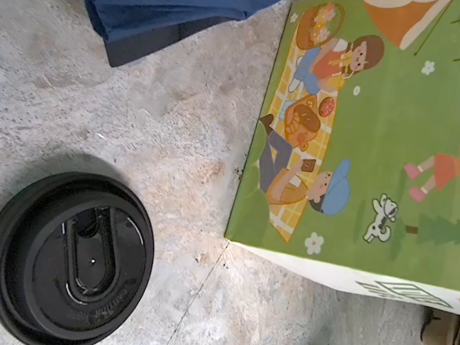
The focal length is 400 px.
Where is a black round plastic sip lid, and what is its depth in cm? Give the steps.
Location: (67, 250)
Endpoints: (2, 208), (132, 310)
Apparent size = √((132 - 2)² + (310 - 208)²) = 165 px
Physical size ≈ 8.5 cm
Distance from the camera = focal length · physical size / apparent size = 400 · 8.5 / 165 = 20.6 cm
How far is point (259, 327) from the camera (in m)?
0.34
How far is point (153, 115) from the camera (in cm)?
27.3
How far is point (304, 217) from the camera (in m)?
0.27
